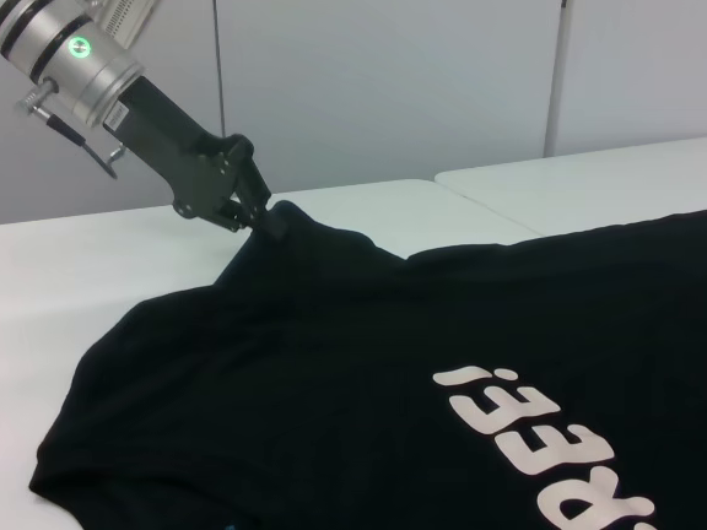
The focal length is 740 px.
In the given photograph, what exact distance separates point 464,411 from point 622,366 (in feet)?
0.376

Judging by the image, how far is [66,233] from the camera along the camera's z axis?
2.162 ft

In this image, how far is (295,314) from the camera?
504 mm

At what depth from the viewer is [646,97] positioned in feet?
3.173

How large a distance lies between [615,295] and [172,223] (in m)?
0.389

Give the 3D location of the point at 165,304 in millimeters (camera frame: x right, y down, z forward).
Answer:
(-128, 27, 508)

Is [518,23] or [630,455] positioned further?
[518,23]

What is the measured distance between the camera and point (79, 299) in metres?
0.535

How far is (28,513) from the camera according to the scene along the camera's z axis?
335mm

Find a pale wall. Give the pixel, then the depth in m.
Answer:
(387, 80), 0.877 m

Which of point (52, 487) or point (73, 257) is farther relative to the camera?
point (73, 257)

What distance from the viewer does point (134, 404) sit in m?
0.411

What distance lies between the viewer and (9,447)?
378mm

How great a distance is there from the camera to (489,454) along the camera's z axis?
1.209ft

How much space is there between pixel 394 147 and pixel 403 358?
50.3cm

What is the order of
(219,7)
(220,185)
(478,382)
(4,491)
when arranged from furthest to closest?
(219,7), (220,185), (478,382), (4,491)

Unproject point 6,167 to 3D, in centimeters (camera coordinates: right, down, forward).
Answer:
(-37.8, -10.6, 82.2)

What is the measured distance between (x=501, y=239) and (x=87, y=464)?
407 mm
